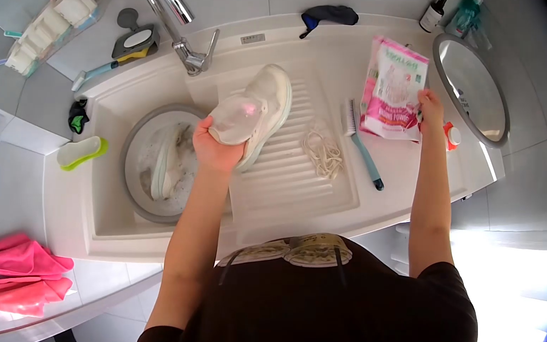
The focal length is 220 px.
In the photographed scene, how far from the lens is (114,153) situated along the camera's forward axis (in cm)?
56.3

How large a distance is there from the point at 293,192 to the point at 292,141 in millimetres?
126

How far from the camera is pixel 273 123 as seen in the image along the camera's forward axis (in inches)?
16.63

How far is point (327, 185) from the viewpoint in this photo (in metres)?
0.505

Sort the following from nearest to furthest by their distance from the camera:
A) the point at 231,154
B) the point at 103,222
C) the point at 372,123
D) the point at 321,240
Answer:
the point at 321,240 → the point at 231,154 → the point at 372,123 → the point at 103,222

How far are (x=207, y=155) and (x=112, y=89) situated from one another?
0.503 m

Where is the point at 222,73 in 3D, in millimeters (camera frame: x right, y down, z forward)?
(-144, -279, 569)

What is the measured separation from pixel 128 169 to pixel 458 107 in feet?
3.371

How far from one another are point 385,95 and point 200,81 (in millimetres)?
495

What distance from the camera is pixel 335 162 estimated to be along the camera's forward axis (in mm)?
510

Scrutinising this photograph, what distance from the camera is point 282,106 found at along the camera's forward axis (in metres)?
0.411

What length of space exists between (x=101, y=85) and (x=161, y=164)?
0.362 meters

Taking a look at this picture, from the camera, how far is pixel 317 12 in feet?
1.680

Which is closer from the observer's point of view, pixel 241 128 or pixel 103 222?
pixel 241 128

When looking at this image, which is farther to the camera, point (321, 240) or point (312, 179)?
point (312, 179)

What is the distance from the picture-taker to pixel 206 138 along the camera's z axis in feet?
1.216

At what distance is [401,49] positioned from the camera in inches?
15.94

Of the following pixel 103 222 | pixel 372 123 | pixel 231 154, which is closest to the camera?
pixel 231 154

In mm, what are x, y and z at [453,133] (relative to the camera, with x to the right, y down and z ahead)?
(446, -90, 395)

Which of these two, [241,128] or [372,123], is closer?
[241,128]

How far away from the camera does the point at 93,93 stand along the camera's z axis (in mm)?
516

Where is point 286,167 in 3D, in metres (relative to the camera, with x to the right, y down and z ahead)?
(0.032, -0.009, 0.516)

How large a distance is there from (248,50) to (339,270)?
1.914 feet
